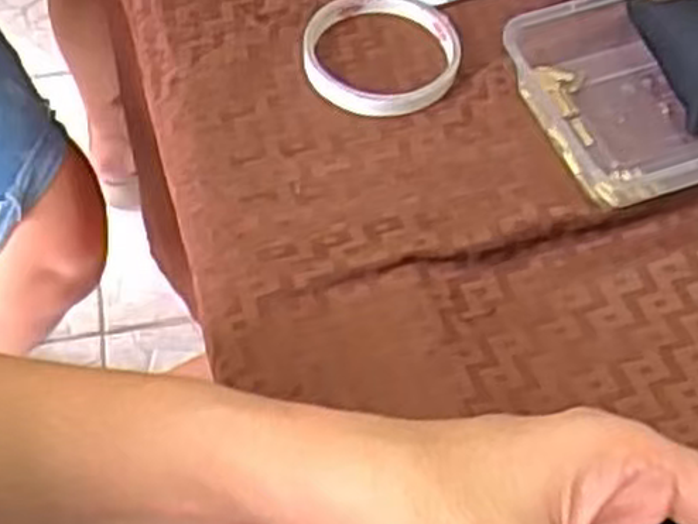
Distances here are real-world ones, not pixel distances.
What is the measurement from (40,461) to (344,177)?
10.09 inches

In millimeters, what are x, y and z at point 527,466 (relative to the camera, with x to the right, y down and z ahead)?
(44, 50, 252)

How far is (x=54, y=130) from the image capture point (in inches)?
30.90

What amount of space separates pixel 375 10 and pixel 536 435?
36.0 centimetres

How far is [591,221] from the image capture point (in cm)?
50.6

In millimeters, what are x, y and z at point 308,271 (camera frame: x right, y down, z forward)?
(-19, 4, 472)

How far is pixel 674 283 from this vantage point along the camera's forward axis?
1.629 feet

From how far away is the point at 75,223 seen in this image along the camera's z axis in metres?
0.763

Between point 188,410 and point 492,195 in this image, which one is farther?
point 492,195

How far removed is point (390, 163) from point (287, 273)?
8.4cm

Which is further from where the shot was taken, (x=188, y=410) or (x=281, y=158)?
(x=281, y=158)

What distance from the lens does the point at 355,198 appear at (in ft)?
1.629

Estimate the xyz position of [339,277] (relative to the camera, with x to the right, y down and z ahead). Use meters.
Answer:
(-0.004, 0.007, 0.472)

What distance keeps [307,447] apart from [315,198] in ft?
0.832

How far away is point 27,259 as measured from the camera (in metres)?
0.751

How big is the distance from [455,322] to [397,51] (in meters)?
0.164

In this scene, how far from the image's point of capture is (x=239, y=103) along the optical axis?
52.2cm

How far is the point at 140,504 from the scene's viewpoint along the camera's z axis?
276 millimetres

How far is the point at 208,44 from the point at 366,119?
99mm

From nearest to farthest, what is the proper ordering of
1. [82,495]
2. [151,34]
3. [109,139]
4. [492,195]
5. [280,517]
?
[280,517]
[82,495]
[492,195]
[151,34]
[109,139]

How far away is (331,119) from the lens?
524 millimetres

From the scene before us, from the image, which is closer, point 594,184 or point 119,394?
point 119,394

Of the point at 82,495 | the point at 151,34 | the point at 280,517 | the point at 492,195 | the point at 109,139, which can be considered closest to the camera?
the point at 280,517
